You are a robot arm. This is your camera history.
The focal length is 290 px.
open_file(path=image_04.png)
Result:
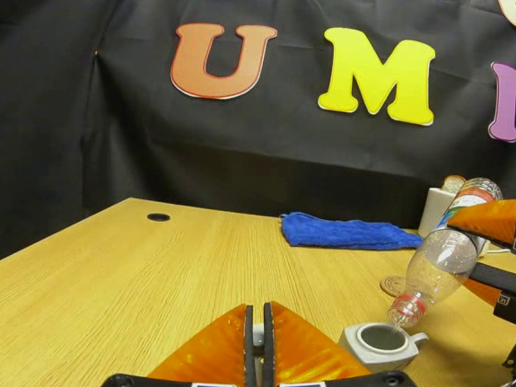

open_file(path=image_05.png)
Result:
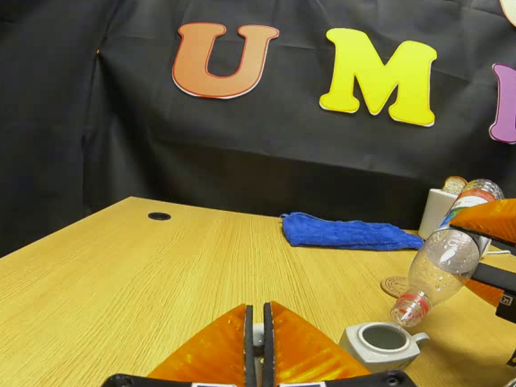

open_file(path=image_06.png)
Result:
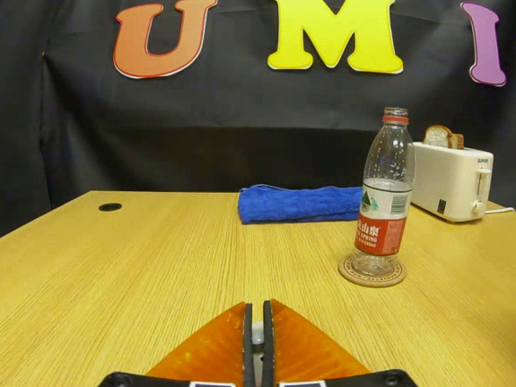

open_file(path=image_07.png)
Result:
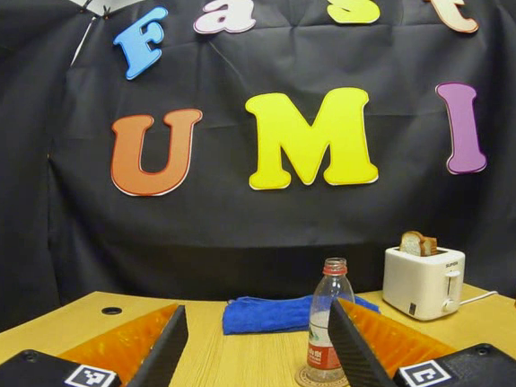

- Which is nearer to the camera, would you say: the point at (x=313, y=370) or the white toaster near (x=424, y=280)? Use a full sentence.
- Between the point at (x=313, y=370) and the white toaster near (x=424, y=280), the lens is nearest to the point at (x=313, y=370).
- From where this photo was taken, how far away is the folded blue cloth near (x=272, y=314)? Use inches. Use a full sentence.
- The folded blue cloth near (x=272, y=314) sits 23.1 in from the camera.
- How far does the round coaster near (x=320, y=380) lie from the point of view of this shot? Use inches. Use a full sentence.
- Looking through the camera, the round coaster near (x=320, y=380) is about 12.7 in away.
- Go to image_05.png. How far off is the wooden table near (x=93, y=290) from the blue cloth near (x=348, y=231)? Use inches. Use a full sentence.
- The distance separating the blue cloth near (x=348, y=231) and the wooden table near (x=93, y=290) is roughly 20.8 in.
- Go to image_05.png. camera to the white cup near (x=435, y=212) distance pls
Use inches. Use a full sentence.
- The depth of the white cup near (x=435, y=212) is 25.8 in.
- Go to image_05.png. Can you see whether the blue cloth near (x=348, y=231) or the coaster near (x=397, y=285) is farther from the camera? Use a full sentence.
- Between the blue cloth near (x=348, y=231) and the coaster near (x=397, y=285), the object deeper in the scene is the blue cloth.
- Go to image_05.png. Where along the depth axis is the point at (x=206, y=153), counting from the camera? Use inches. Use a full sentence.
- The distance between the lens and the point at (x=206, y=153) is 31.0 in.
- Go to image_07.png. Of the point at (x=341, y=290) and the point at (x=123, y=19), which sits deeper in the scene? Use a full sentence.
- Out of the point at (x=341, y=290) and the point at (x=123, y=19), the one further from the camera is the point at (x=123, y=19).
